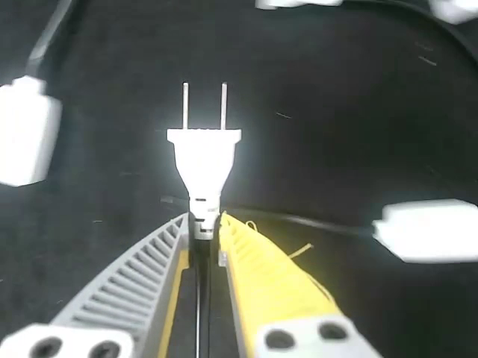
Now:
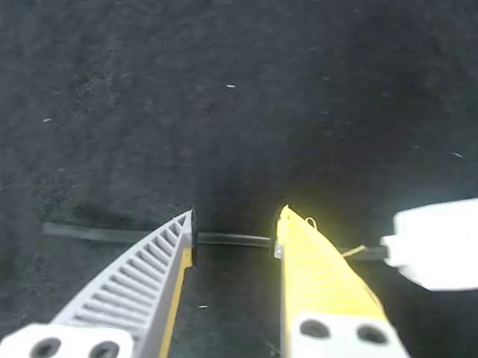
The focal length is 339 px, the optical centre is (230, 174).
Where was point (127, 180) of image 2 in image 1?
hidden
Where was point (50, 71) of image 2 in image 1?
[157, 100]
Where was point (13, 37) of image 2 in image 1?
[131, 77]
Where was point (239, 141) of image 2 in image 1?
[281, 149]
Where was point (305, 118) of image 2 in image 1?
[327, 134]
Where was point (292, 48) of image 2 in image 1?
[320, 85]
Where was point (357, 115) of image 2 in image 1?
[363, 132]
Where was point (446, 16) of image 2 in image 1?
[433, 61]
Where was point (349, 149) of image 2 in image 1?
[357, 156]
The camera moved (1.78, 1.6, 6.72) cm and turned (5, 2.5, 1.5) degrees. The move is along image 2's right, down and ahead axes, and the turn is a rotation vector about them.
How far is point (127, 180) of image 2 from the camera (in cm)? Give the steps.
Same point in image 1: hidden, so can't triangulate
Depth ≈ 13.5 cm
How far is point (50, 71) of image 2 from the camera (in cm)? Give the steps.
Same point in image 1: (157, 100)
Lens distortion: small
Corrected for the turn = (157, 100) rotated by (-5, -2.5, -1.5) degrees = (141, 132)
Disparity in x = 141 - 50 = 91 px
Pixels from centre = 141 - 230 = -89 px
Depth = (focal length · move right - pixels from centre · move ahead) / disparity = (339 · 1.78 - (-89) · 6.72) / 91 = (603.42 - (-598.08)) / 91 = 1201.5 / 91 = 13.2 cm
